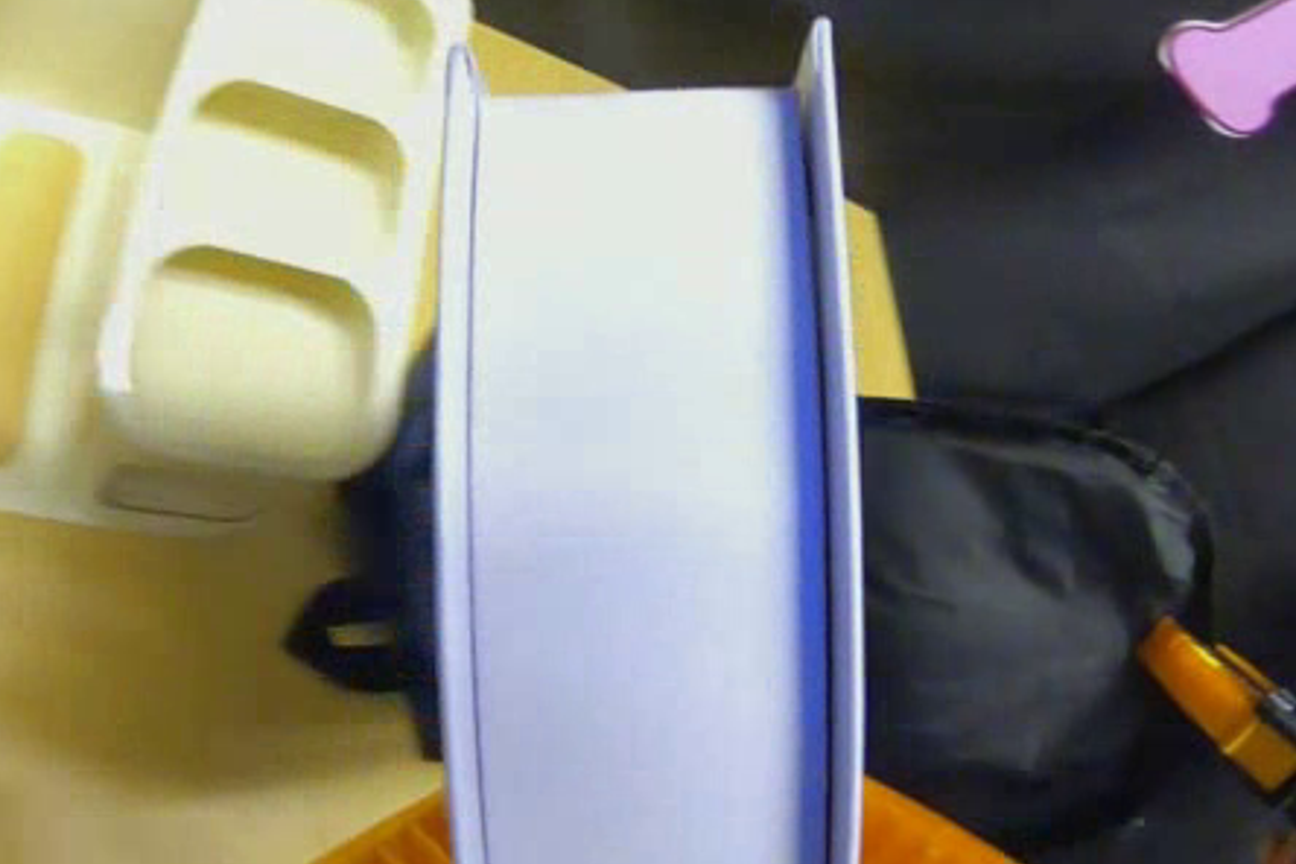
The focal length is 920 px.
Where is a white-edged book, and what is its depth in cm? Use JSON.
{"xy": [643, 608], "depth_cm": 8.5}
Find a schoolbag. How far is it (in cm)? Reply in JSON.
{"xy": [1028, 608], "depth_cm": 39.4}
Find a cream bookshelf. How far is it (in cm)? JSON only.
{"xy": [185, 199], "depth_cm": 25.1}
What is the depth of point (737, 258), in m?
0.091
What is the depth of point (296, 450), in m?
0.267
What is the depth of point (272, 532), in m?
0.380
